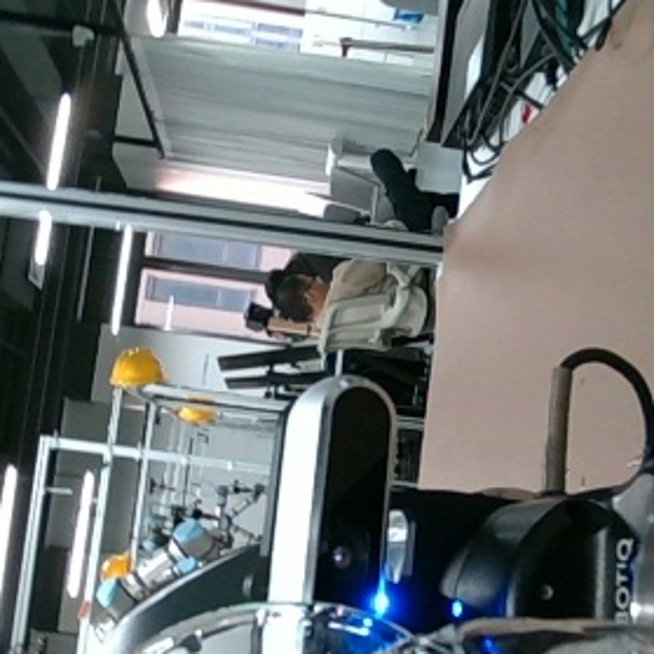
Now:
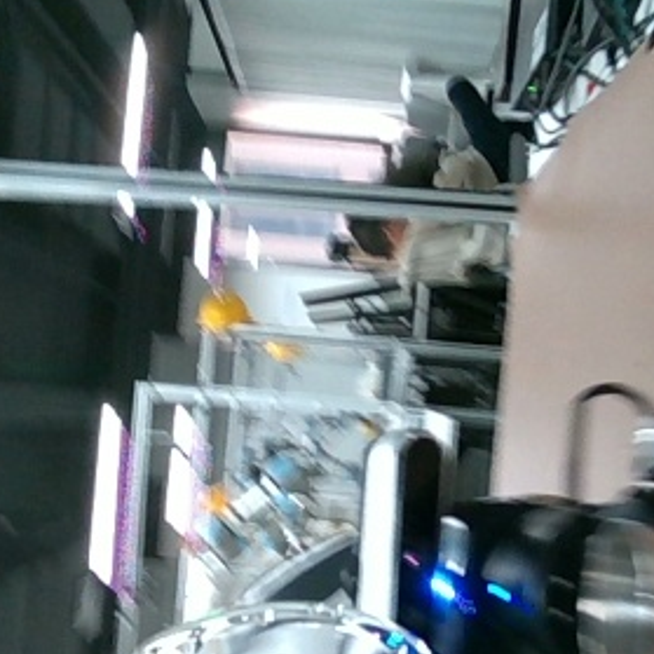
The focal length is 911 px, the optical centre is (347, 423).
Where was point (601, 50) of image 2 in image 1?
[540, 70]
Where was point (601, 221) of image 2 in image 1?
[539, 240]
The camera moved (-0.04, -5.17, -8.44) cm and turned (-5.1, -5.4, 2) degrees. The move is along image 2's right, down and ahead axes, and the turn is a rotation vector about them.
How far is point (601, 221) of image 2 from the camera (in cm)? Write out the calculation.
Match in image 1: (539, 240)
Lens distortion: small
Without the rotation = (539, 240) rotated by (5.1, 5.4, -2) degrees = (628, 140)
Parallax in y = 140 - 221 = -81 px
Pixels from centre = 140 - 423 = -283 px
Depth = (focal length * move down - pixels from centre * move ahead) / parallax = (911 * (-5.17) - (-283) * (-8.44)) / (-81) = (-4709.87 - 2388.52) / (-81) = -7098.39 / (-81) = 87.6 cm
